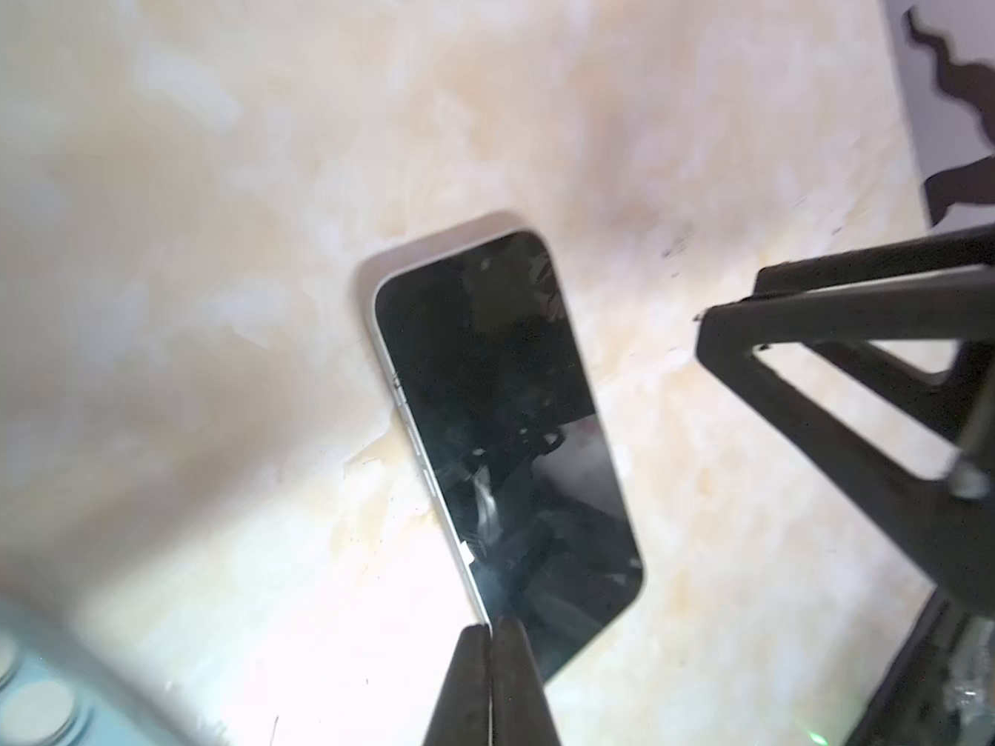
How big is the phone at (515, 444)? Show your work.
Physical size ~ 15.2 cm
Opposite edges: (439, 234), (587, 643)
Apparent size = sqrt((587 - 439)**2 + (643 - 234)**2) = 435 px
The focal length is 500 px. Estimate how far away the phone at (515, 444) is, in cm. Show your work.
Depth = focal length * physical size / apparent size = 500 * 15.2 / 435 = 17.5 cm
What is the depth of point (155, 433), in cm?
12.8
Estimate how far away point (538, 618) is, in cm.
18.0
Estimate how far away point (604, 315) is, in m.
0.204
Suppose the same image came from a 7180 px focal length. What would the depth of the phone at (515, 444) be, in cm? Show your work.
Depth = focal length * physical size / apparent size = 7180 * 15.2 / 435 = 250.9 cm
